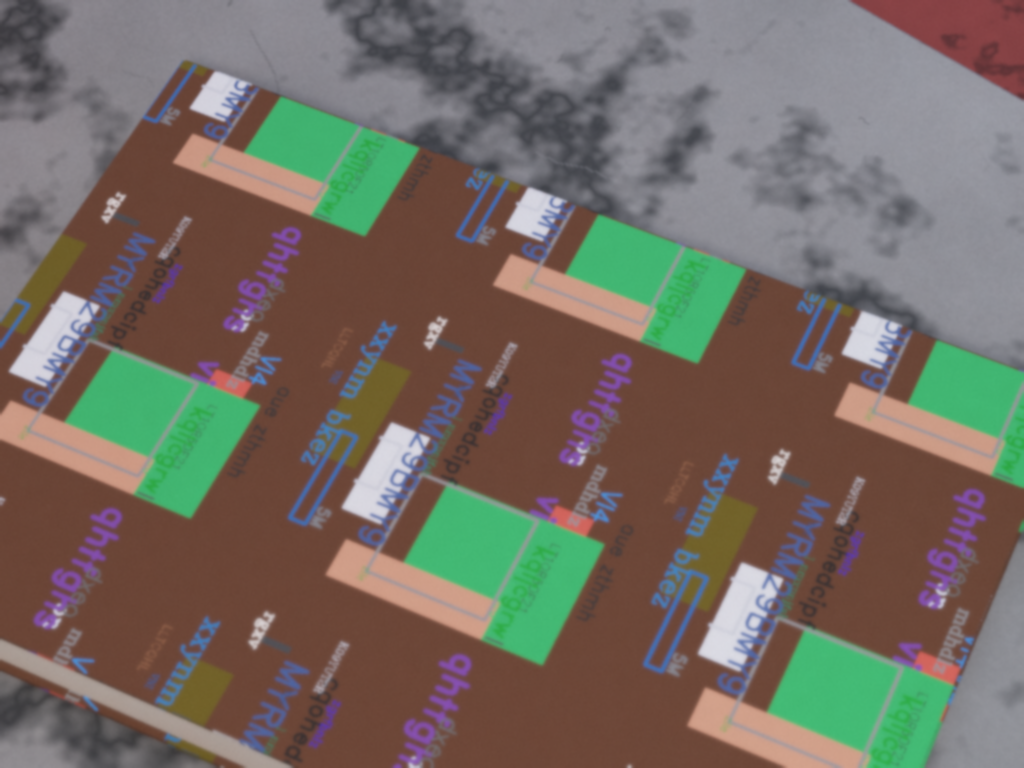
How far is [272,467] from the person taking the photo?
43.1 cm

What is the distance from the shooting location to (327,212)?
0.460 metres

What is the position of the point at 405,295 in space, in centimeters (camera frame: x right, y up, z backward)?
(-1.8, 1.5, -45.0)

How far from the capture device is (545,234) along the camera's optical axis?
45.7cm

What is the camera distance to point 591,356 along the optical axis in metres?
0.443

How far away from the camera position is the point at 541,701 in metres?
0.407

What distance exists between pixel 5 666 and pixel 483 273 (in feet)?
0.343

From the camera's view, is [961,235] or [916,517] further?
[961,235]

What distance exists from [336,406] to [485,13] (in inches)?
4.06

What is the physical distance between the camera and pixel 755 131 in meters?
0.488

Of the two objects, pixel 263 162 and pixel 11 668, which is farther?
pixel 263 162

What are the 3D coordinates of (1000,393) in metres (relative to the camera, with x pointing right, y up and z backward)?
(0.082, -0.002, -0.439)

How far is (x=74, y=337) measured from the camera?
445mm

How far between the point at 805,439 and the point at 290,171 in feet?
0.342

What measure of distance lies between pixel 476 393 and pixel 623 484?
30mm

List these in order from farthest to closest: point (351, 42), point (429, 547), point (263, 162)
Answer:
1. point (351, 42)
2. point (263, 162)
3. point (429, 547)

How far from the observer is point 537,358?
0.443 meters

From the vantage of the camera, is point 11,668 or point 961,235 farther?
point 961,235

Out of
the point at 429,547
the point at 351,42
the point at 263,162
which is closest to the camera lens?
the point at 429,547

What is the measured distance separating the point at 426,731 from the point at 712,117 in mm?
143

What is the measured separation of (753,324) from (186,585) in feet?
0.349

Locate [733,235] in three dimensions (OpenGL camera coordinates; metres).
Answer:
(0.040, 0.027, -0.475)

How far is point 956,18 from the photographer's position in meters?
1.565
